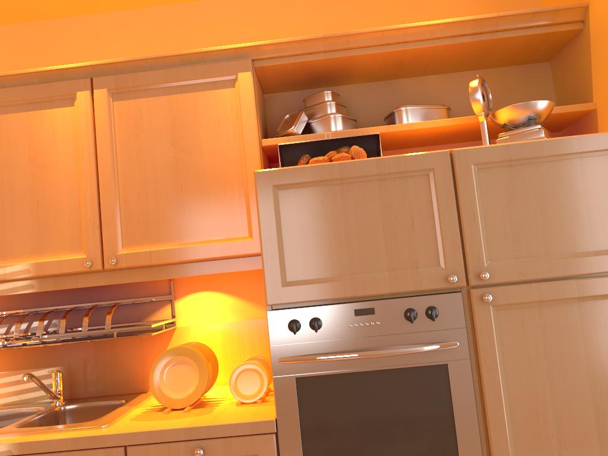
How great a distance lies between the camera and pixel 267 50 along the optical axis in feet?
6.29

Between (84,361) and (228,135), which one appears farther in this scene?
(84,361)

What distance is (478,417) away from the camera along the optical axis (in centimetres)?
152

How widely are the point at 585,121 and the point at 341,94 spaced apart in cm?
94

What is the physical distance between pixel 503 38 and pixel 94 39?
1.69m

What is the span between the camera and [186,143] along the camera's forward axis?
1.91m

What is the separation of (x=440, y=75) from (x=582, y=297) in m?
1.11

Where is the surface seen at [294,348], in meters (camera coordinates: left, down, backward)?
(0.03, 0.36, -1.55)

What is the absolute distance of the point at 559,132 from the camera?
2.16 m

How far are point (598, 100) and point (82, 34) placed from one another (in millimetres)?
2098

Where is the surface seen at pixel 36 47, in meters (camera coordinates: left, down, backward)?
(1.18, -0.79, -2.32)

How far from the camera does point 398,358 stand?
1.53 m

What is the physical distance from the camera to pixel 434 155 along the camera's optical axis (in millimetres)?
1577

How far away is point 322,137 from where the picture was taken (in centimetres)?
191

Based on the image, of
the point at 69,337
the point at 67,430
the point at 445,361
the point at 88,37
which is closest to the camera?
the point at 445,361

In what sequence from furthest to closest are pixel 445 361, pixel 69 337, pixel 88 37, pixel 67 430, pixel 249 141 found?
pixel 88 37 > pixel 69 337 > pixel 249 141 > pixel 67 430 > pixel 445 361

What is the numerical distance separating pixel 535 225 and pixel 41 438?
5.25 ft

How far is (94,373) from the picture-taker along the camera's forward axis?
7.12ft

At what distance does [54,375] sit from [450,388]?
1.49m

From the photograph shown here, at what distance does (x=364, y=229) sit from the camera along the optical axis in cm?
158

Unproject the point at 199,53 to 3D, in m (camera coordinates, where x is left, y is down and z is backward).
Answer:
(0.38, -0.64, -1.91)

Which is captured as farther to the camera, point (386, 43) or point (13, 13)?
point (13, 13)
